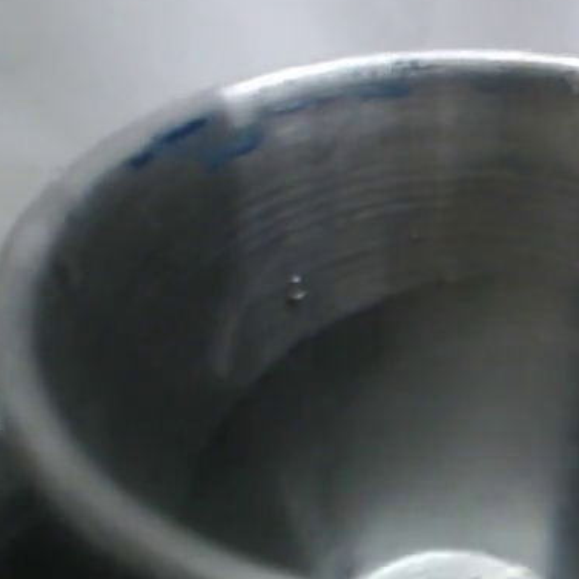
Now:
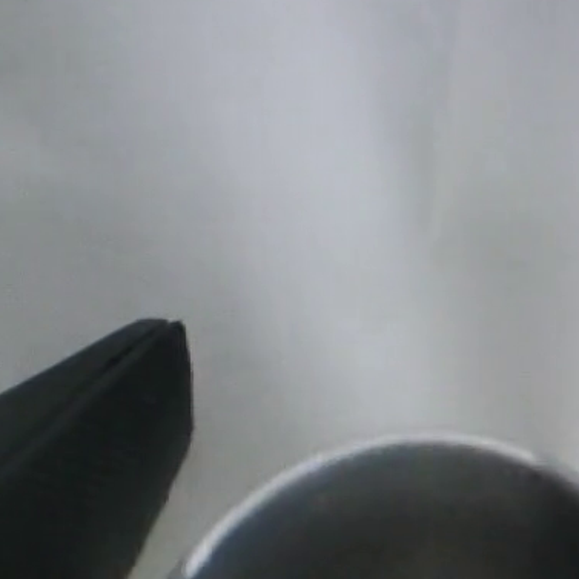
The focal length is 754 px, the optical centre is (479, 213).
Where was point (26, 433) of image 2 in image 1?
on the gripper
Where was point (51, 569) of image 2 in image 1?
on the gripper
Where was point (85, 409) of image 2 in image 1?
on the gripper
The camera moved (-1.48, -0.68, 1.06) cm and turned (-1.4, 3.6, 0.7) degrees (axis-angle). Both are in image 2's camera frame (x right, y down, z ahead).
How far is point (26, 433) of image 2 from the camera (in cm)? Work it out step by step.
Same point in image 1: it moves with the camera, so can't triangulate
Estimated depth ≈ 7.9 cm
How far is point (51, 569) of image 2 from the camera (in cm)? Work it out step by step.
Same point in image 1: it moves with the camera, so can't triangulate
Estimated depth ≈ 8.4 cm
